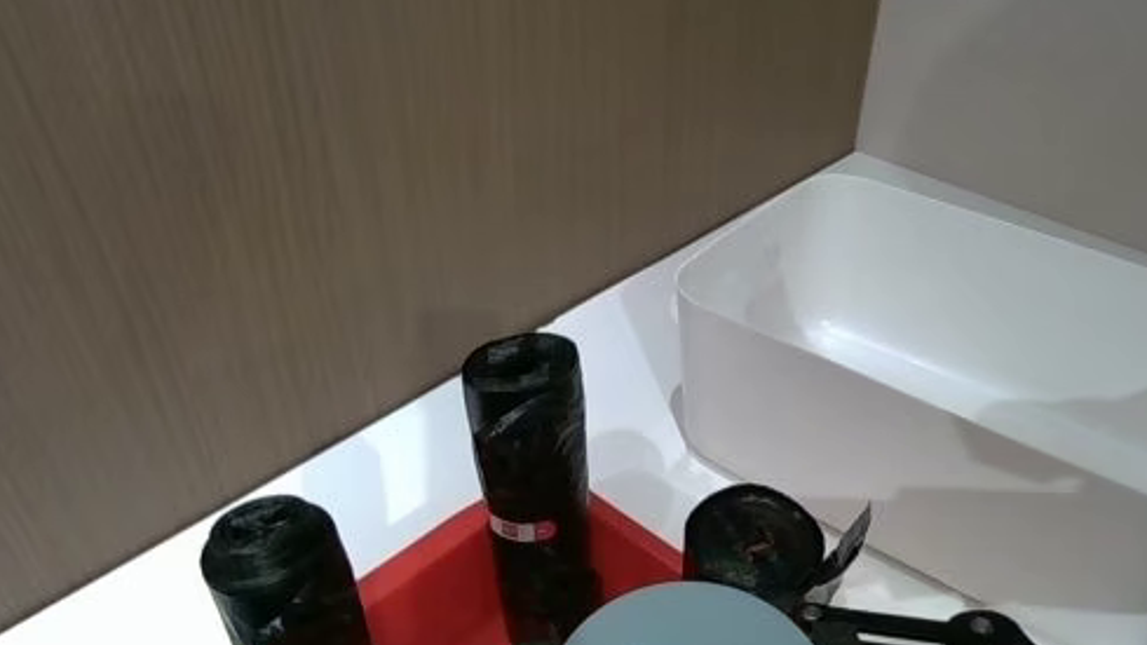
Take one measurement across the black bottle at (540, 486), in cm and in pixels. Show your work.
Real span: about 4.3 cm
Opposite edges: (485, 495), (587, 480)
Span in the image = sqrt((587 - 485)^2 + (495 - 480)^2) = 103 px
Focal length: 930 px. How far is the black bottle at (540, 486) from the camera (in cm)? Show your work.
Depth = focal length * real span / span in the image = 930 * 4.3 / 103 = 38.8 cm
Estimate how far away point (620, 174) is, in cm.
66.5
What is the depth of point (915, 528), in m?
0.46
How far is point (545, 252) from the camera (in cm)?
64.0
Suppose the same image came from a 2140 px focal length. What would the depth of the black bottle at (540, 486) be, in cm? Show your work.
Depth = focal length * real span / span in the image = 2140 * 4.3 / 103 = 89.3 cm
